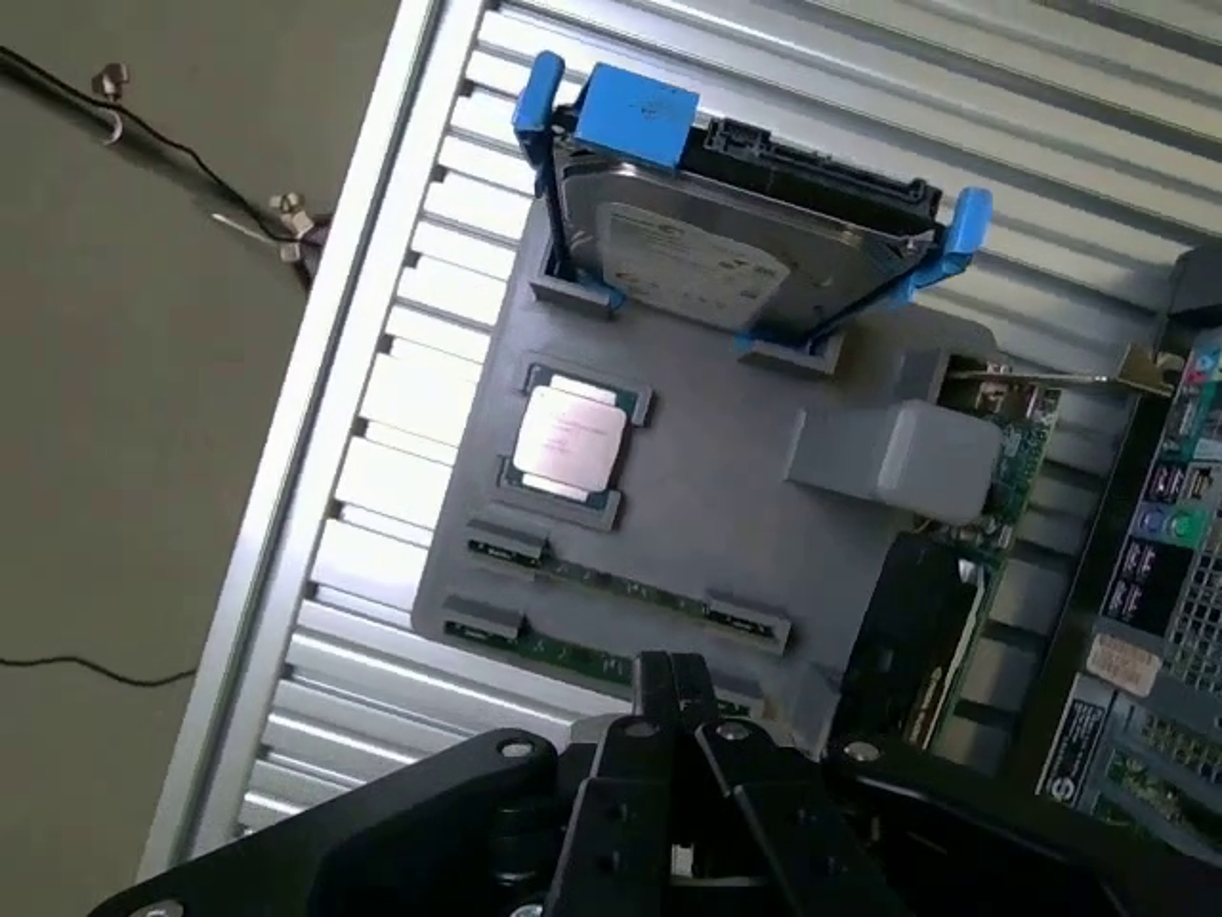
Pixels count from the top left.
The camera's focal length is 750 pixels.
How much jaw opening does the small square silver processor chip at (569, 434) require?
Probably around 4.2 cm.
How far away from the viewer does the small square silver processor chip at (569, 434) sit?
Depth: 32.1 cm.
